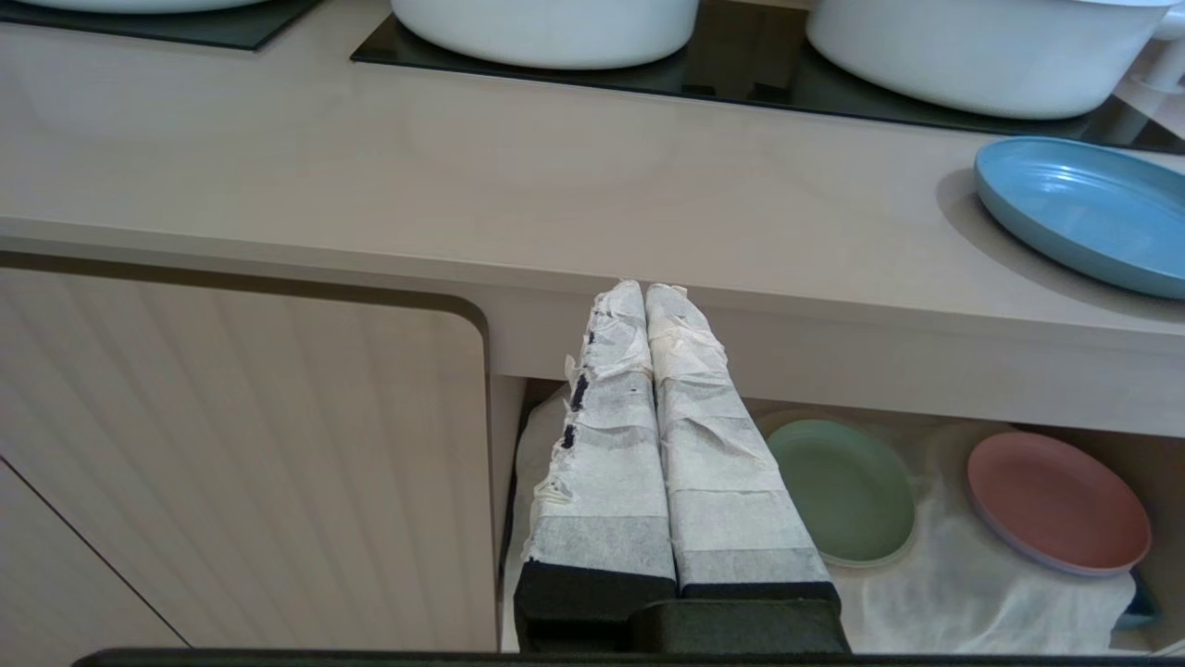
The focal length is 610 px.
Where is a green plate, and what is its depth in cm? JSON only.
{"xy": [845, 475], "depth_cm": 79.4}
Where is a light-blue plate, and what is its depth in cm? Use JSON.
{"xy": [1088, 202], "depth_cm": 49.2}
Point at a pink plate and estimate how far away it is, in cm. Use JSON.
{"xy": [1059, 506], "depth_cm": 77.8}
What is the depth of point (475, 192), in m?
0.41
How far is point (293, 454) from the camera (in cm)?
47.9
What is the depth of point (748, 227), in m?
0.41
